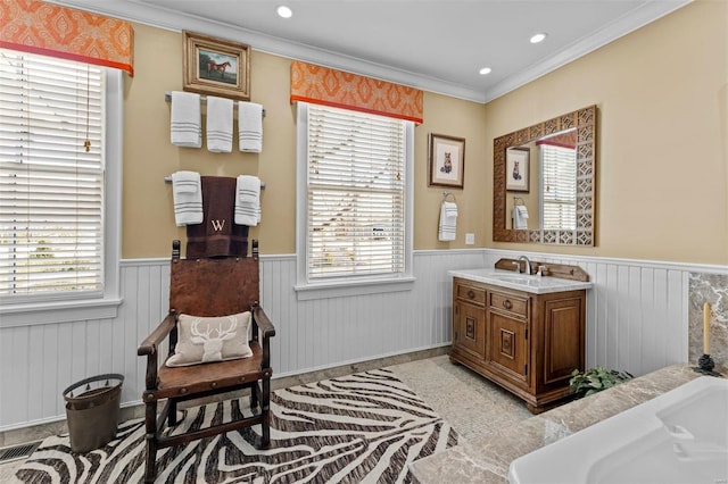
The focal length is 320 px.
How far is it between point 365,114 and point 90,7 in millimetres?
2001

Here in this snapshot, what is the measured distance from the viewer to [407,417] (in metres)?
2.18

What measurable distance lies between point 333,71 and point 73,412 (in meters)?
2.97

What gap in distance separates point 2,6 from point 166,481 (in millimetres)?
2844

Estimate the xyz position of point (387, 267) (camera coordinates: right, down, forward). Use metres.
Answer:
(0.23, 0.25, 3.07)

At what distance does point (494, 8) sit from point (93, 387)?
12.1ft

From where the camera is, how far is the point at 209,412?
88.0 inches

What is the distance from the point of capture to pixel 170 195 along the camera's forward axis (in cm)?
226

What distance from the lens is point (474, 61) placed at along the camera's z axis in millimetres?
2848

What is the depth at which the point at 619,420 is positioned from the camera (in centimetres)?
120

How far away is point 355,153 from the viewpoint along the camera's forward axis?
9.46ft

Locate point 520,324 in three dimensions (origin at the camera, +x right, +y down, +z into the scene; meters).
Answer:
(1.17, 0.62, 2.36)

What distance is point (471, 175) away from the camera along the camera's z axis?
3.43 metres

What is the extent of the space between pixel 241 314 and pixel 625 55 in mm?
3265

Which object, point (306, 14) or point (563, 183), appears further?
point (563, 183)

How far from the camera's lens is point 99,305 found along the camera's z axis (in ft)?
6.77

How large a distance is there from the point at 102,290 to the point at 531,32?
3597 mm

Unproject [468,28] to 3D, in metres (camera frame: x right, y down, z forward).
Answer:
(0.79, -1.61, 2.38)

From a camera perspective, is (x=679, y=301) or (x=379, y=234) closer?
(x=679, y=301)

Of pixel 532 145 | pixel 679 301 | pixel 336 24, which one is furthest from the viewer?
pixel 532 145

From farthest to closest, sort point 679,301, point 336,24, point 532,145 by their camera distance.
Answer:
point 532,145, point 336,24, point 679,301

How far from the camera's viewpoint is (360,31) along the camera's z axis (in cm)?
241

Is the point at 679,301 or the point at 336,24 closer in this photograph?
the point at 679,301
